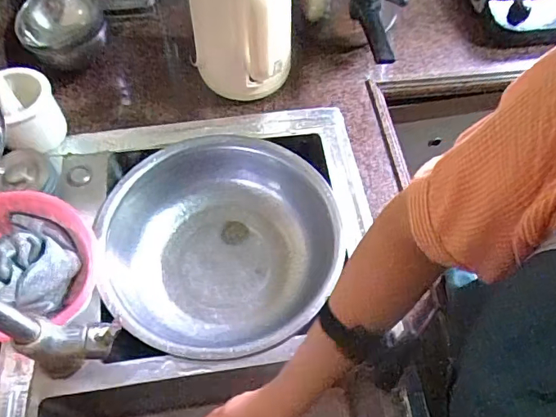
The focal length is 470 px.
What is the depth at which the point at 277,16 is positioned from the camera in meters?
0.690

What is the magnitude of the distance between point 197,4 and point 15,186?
359 millimetres

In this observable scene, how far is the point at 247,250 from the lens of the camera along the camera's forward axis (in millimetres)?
769

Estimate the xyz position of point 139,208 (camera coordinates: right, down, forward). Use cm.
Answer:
(-21.1, -0.1, 72.4)

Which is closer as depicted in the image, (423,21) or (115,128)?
(115,128)

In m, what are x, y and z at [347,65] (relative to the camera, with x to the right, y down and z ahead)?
(0.128, -0.265, 0.865)

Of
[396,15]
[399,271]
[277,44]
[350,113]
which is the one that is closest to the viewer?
[399,271]

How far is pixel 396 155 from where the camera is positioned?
0.747m

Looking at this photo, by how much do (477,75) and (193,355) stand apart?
2.273 feet

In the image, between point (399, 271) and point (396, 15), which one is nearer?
point (399, 271)

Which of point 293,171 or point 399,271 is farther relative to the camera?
point 293,171

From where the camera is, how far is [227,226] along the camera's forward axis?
0.786 metres

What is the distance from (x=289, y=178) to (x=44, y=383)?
0.433 meters

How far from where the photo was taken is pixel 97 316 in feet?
1.845

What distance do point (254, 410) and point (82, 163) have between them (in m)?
0.436

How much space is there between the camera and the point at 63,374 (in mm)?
567

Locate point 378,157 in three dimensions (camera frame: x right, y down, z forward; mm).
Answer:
(160, -81, 745)

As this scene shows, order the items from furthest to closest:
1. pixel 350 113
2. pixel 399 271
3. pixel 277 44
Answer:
pixel 350 113 > pixel 277 44 > pixel 399 271

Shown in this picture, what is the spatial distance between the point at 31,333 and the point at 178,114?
0.429 meters

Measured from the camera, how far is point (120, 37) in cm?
88.9

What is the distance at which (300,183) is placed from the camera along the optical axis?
29.54 inches

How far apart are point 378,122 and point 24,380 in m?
0.624

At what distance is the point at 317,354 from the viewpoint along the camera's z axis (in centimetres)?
49.6
